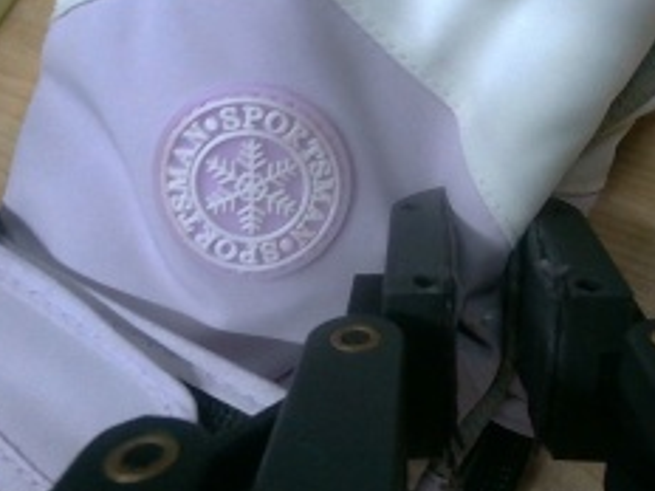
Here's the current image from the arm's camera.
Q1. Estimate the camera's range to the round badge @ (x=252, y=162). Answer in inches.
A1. 3.4 in

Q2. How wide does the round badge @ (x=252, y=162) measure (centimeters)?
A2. 2.7 cm

